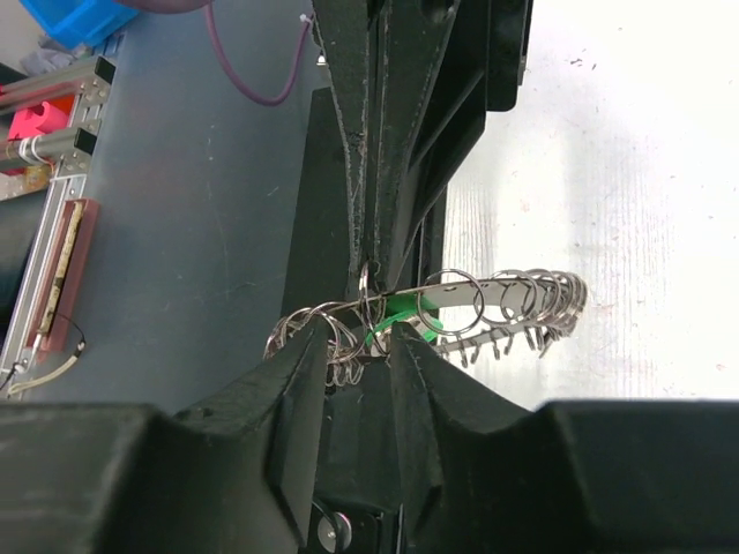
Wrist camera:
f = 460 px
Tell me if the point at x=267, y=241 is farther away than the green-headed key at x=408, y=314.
Yes.

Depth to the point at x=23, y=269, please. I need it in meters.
Roughly 0.726 meters from the viewpoint.

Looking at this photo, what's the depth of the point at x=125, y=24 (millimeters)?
708 millimeters from the camera.

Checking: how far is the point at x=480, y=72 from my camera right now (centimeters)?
The camera is 14.9 centimeters from the point at x=480, y=72.

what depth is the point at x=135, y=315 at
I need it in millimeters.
It's 531 millimeters away.

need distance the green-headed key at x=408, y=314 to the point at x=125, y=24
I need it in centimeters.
Around 79.4 centimeters.

